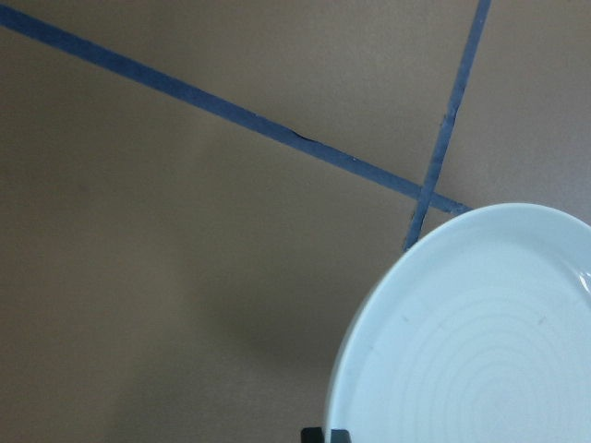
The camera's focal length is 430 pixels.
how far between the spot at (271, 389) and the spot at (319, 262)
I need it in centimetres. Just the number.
8.2
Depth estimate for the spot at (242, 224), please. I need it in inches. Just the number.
9.8
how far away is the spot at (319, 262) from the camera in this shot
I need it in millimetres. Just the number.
265
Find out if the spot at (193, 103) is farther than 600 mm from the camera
no
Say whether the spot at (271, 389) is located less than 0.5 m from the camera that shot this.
yes
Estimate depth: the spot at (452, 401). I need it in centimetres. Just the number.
19.2
